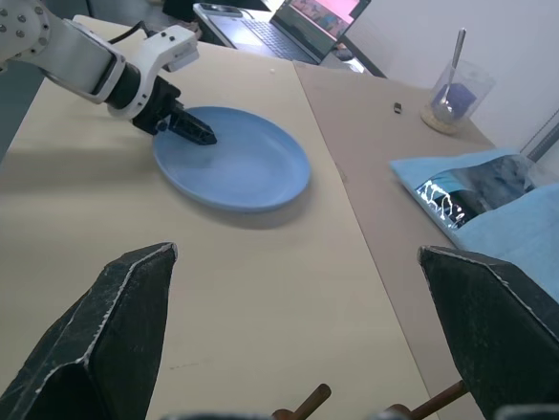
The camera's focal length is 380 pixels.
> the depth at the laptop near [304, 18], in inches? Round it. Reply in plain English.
The laptop near [304, 18] is at a depth of 47 inches.
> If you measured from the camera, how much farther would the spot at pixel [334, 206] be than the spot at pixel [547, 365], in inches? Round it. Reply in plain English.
In this image, the spot at pixel [334, 206] is behind the spot at pixel [547, 365] by roughly 16 inches.
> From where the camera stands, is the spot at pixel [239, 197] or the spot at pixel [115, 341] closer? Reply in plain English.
Of the spot at pixel [239, 197] and the spot at pixel [115, 341], the lower depth value goes to the spot at pixel [115, 341].
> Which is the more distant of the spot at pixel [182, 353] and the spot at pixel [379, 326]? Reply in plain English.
Of the spot at pixel [182, 353] and the spot at pixel [379, 326], the more remote from the camera is the spot at pixel [379, 326].
